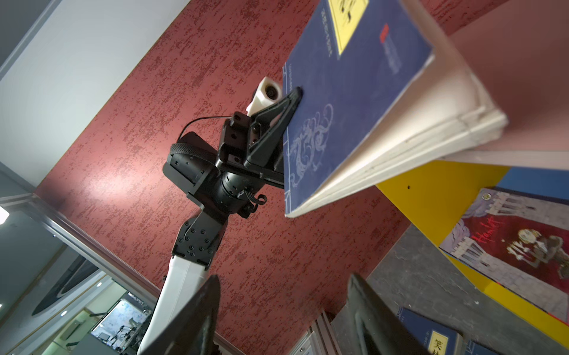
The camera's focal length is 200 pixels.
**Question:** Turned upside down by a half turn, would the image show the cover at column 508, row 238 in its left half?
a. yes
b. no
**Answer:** a. yes

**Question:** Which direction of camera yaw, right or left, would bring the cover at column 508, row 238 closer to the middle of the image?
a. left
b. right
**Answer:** b. right

